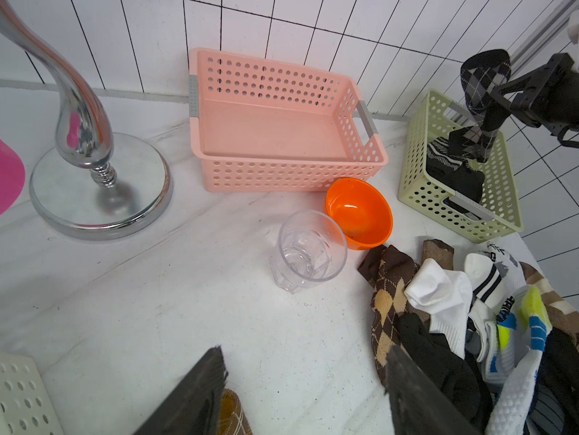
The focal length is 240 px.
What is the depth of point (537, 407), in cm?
33.5
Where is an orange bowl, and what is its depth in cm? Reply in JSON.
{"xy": [358, 212], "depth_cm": 40.5}
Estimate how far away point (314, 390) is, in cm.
29.0
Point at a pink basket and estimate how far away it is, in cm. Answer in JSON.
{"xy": [290, 173], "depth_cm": 36.1}
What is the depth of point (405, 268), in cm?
34.8
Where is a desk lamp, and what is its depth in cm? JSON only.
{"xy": [87, 132], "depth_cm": 24.3}
